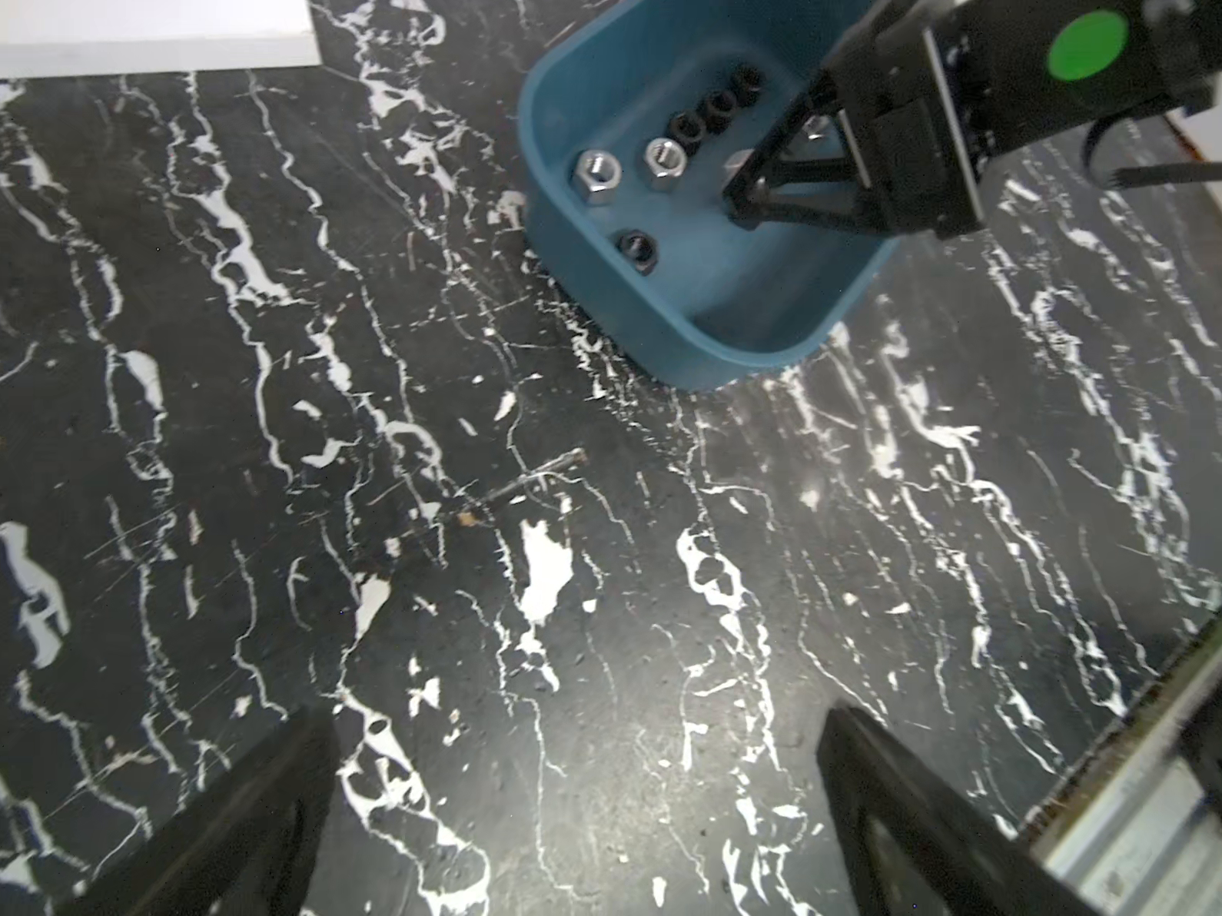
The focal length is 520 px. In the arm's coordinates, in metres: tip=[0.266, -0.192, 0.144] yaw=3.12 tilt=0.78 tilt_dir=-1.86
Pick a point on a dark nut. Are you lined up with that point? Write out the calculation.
Dark nut: at (688, 130)
Spot straight below the gripper: (504, 661)
Offset right in the picture ~ 0.096 m
Offset up in the picture ~ 0.274 m
Picture right, in the arm's axes = (cos(yaw), sin(yaw)) = (cos(3.12), sin(3.12)) = (-1.000, 0.022)
Picture up, in the arm's axes = (-sin(yaw), cos(yaw)) = (-0.022, -1.000)
Move = offset right * picture right + offset up * picture up = 0.096 * (-1.000, 0.022) + 0.274 * (-0.022, -1.000) = (-0.102, -0.272) m
Goal = tip + move = (0.266, -0.192) + (-0.102, -0.272) = (0.164, -0.464) m
Distance to move = sqrt((-0.102)**2 + (-0.272)**2) = 0.290 m
Lined up (within 0.02 m)? 0.290 >= 0.02, so no
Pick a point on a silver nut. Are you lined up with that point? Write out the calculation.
Silver nut: at (596, 174)
Spot straight below the gripper: (504, 661)
Offset right in the picture ~ 0.040 m
Offset up in the picture ~ 0.233 m
Picture right, in the arm's axes = (cos(yaw), sin(yaw)) = (cos(3.12), sin(3.12)) = (-1.000, 0.022)
Picture up, in the arm's axes = (-sin(yaw), cos(yaw)) = (-0.022, -1.000)
Move = offset right * picture right + offset up * picture up = 0.040 * (-1.000, 0.022) + 0.233 * (-0.022, -1.000) = (-0.045, -0.232) m
Goal = tip + move = (0.266, -0.192) + (-0.045, -0.232) = (0.221, -0.424) m
Distance to move = sqrt((-0.045)**2 + (-0.232)**2) = 0.236 m
Lined up (within 0.02 m)? 0.236 >= 0.02, so no
